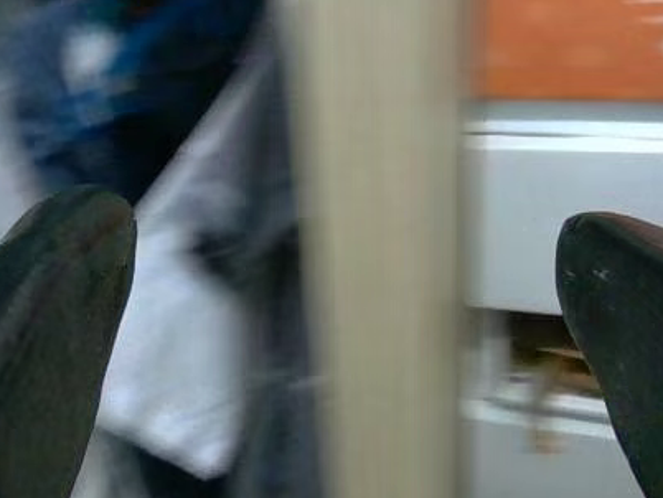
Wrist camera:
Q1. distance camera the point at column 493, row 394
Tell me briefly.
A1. Depth: 646 millimeters.

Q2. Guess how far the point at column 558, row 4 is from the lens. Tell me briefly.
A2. Approximately 441 millimeters.

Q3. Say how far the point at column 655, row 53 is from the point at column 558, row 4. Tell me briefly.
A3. Just about 73 millimeters.

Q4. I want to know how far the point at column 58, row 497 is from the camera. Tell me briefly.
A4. Estimated at 77 millimeters.

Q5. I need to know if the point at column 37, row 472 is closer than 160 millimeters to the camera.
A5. yes

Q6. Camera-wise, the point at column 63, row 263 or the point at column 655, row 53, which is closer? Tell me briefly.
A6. That would be the point at column 63, row 263.

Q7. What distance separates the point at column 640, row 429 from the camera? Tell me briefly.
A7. That's 84 millimeters.

